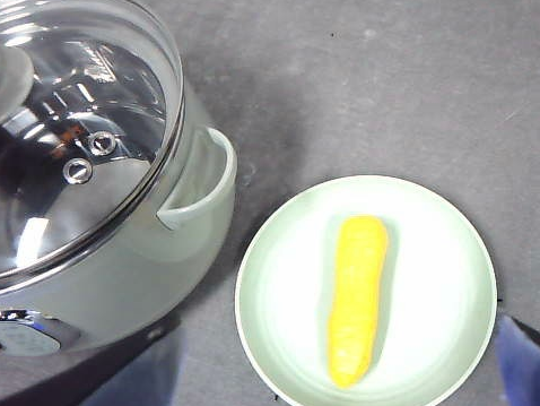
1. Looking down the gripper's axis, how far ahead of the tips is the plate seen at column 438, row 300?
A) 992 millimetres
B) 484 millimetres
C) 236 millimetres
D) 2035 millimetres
C
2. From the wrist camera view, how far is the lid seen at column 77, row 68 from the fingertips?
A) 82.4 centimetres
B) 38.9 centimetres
B
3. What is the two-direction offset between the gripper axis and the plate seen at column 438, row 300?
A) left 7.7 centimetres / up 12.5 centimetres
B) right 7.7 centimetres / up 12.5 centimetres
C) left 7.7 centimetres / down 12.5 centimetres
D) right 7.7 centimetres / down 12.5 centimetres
D
